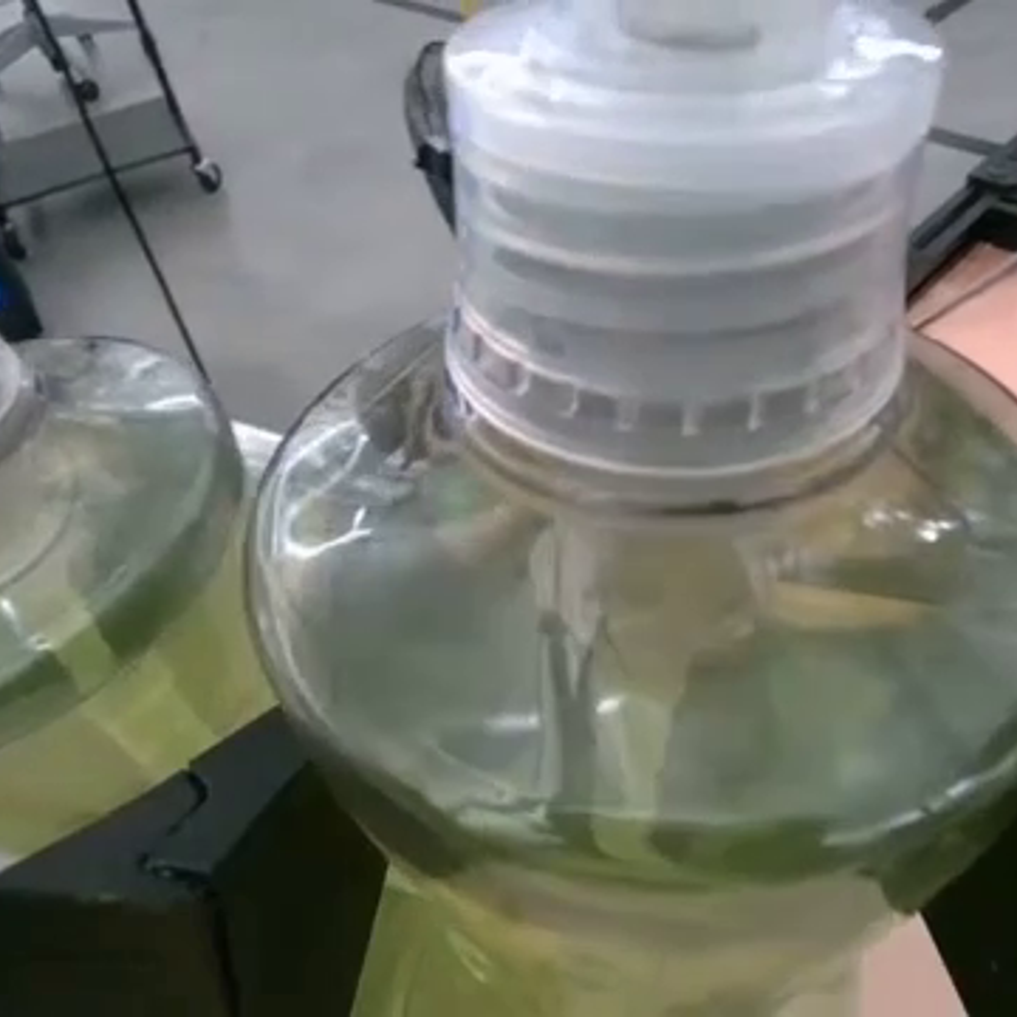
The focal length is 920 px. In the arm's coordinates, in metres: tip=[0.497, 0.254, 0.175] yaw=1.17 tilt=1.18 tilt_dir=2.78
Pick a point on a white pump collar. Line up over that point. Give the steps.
White pump collar: pixel (687, 317)
Going straight down, the gripper lands: below the picture
Gap right in the picture: about 0.006 m
Gap up in the picture: about -0.015 m (measured in the arm's xy plane; from this camera angle, the point appears above the landing spot)
Picture right, in the arm's axes = (cos(yaw), sin(yaw)) = (cos(1.17), sin(1.17)) = (0.390, 0.921)
Picture up, in the arm's axes = (-sin(yaw), cos(yaw)) = (-0.921, 0.390)
Move = gap right * picture right + gap up * picture up = 0.006 * (0.390, 0.921) + (-0.015) * (-0.921, 0.390) = (0.016, 0.000) m
Target = tip + move = (0.497, 0.254) + (0.016, 0.000) = (0.513, 0.254) m
Distance to move = sqrt(0.016^2 + 0.000^2) = 0.016 m
Lined up to begin with (within 0.02 m)? 0.016 < 0.02, so yes
